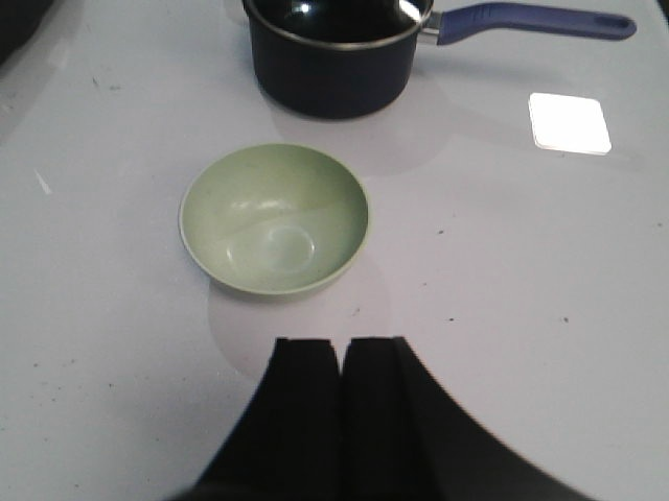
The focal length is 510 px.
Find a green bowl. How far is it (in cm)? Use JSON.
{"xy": [275, 216], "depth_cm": 43.4}
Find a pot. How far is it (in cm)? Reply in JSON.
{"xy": [330, 57], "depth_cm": 43.3}
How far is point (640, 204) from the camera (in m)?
0.466
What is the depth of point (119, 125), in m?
0.475
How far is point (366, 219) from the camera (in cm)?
37.0
